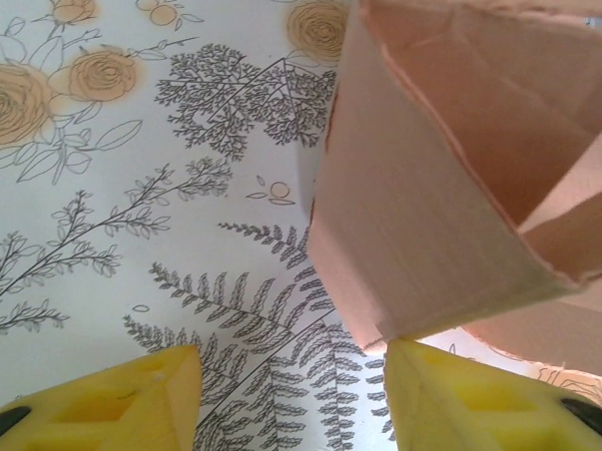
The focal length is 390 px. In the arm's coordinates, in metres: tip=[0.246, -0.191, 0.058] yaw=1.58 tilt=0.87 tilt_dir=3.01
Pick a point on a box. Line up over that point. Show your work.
Box: at (432, 200)
Spot straight below the gripper: (272, 369)
Error right in the picture ≈ 0.017 m
Error up in the picture ≈ 0.023 m
Picture right, in the arm's axes = (cos(yaw), sin(yaw)) = (cos(1.58), sin(1.58)) = (-0.009, 1.000)
Picture up, in the arm's axes = (-sin(yaw), cos(yaw)) = (-1.000, -0.009)
Move = error right * picture right + error up * picture up = 0.017 * (-0.009, 1.000) + 0.023 * (-1.000, -0.009) = (-0.023, 0.017) m
Target = tip + move = (0.246, -0.191) + (-0.023, 0.017) = (0.223, -0.174) m
Distance to move = sqrt((-0.023)^2 + 0.017^2) = 0.029 m
Lined up to begin with (within 0.02 m)? 0.029 >= 0.02, so no
